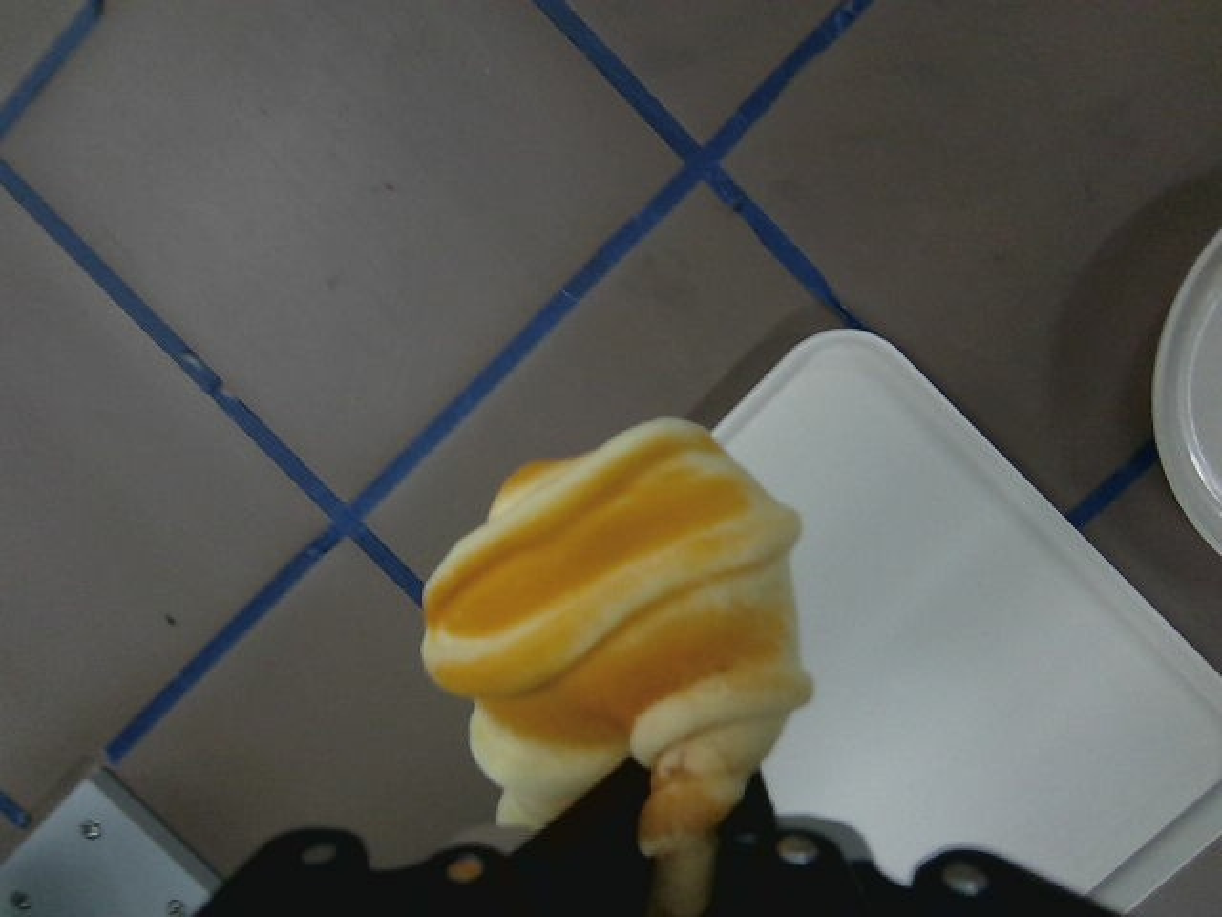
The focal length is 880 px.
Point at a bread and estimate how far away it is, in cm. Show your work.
Location: (613, 621)
Edge pixels: (449, 554), (784, 721)
Apparent span = √((784 − 449)² + (721 − 554)²) = 374 px
Real span ≈ 6.0 cm
Depth = focal length × real span / apparent span = 880 × 6.0 / 374 = 14.1 cm
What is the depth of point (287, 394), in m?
0.43
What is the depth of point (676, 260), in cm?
40.8
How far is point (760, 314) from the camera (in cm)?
40.9
